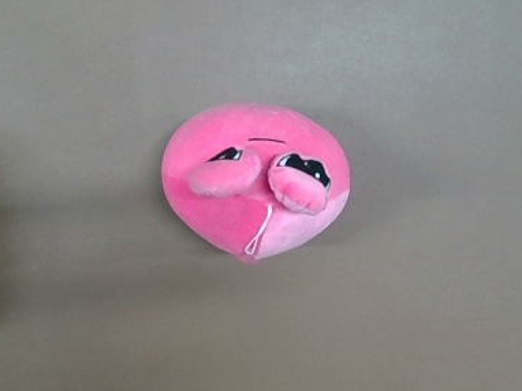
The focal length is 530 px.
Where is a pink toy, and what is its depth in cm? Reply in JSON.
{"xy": [253, 174], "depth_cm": 42.5}
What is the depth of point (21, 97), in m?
0.596
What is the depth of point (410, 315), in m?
0.639
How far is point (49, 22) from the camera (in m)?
0.578
